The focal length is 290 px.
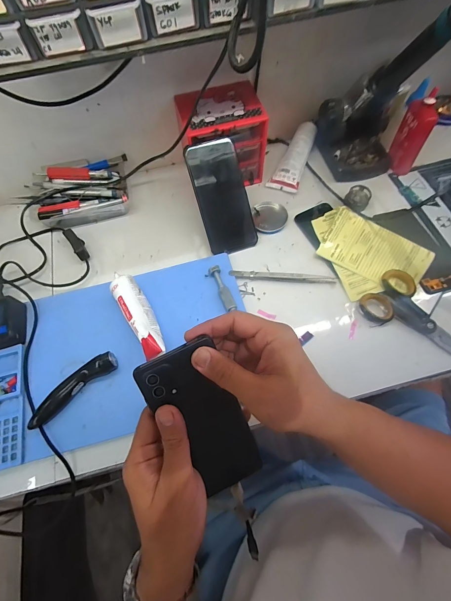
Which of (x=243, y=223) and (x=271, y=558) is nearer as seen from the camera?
(x=271, y=558)

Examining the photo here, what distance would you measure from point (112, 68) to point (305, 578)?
0.639m

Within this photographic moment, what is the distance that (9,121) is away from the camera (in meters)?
0.435

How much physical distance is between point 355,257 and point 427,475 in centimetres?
28.6

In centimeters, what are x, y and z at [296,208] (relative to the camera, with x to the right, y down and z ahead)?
(12.1, -15.6, 50.2)

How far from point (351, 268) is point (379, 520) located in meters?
0.318

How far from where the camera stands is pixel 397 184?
20.93 inches

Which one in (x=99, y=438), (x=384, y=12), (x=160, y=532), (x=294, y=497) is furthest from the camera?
(x=384, y=12)

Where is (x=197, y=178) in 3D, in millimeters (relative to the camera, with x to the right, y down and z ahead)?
(-43, -183, 439)

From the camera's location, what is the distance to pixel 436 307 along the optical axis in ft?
1.384

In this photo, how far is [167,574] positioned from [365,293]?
38.9cm

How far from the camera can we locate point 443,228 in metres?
0.481

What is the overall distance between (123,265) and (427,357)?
0.455 metres

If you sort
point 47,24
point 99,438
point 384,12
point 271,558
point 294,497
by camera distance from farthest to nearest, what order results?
point 384,12, point 294,497, point 99,438, point 271,558, point 47,24

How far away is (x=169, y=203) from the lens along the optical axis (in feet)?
1.740

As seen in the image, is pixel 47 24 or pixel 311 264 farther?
pixel 311 264

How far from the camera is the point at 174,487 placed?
0.229 m

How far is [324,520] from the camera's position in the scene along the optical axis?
13.46 inches

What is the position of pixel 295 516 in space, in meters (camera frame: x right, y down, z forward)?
(0.085, 0.264, 0.358)

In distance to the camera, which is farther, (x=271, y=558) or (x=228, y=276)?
(x=228, y=276)

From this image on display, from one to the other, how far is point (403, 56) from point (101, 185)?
47.8 cm

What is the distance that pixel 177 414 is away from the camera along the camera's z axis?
25.0cm

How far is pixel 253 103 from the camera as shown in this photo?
0.447 meters
